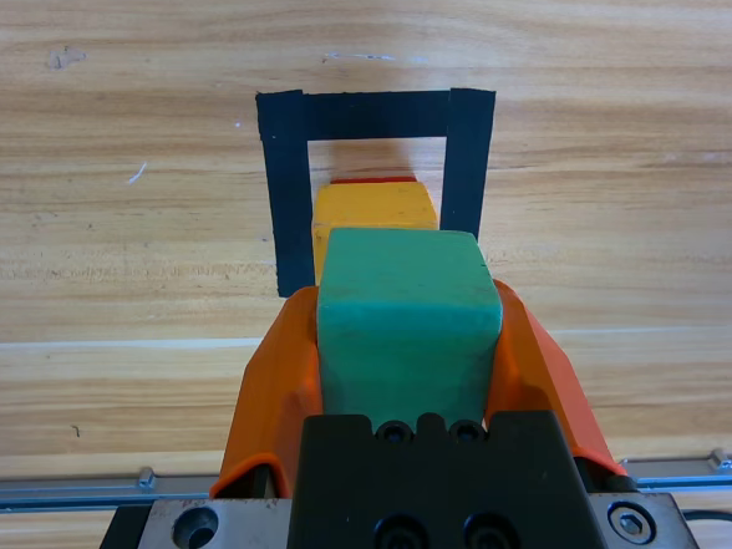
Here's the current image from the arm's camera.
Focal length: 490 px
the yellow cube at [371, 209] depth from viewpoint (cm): 18.5
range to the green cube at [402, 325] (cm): 10.8
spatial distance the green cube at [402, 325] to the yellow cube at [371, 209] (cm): 8.5
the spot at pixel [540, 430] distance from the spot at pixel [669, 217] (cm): 21.9
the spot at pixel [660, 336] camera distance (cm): 28.2
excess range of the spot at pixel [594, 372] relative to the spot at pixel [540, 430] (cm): 22.3
